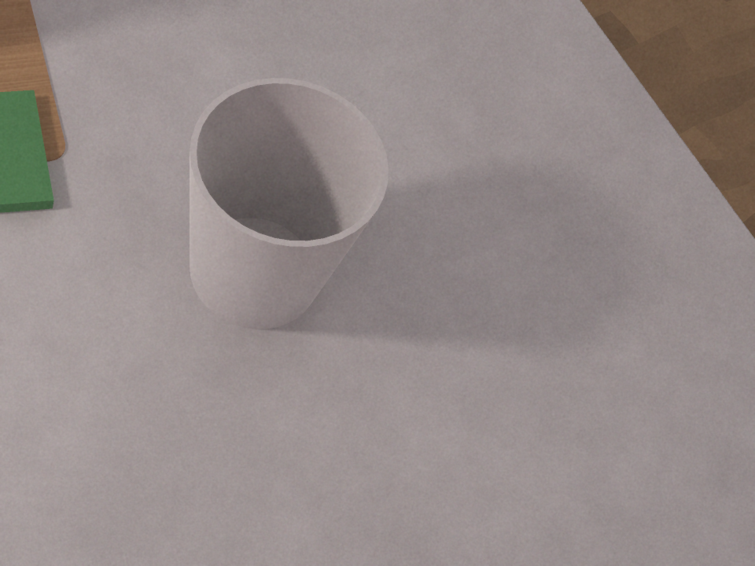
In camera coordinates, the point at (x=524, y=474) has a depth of 102.5 centimeters.
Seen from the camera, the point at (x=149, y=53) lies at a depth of 110.2 centimeters.
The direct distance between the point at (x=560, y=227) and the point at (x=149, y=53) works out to 22.5 centimeters.
